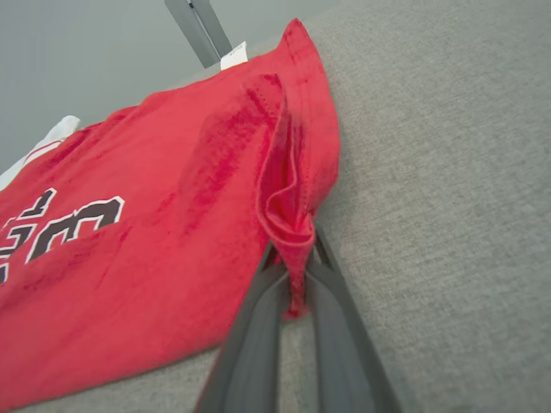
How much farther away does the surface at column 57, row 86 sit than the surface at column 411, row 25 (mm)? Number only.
398
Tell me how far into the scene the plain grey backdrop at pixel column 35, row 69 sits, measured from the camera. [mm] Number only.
567
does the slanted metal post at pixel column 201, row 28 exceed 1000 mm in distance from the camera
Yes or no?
no
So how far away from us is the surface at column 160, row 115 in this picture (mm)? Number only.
233
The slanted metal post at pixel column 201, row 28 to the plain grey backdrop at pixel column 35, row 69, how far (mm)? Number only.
346
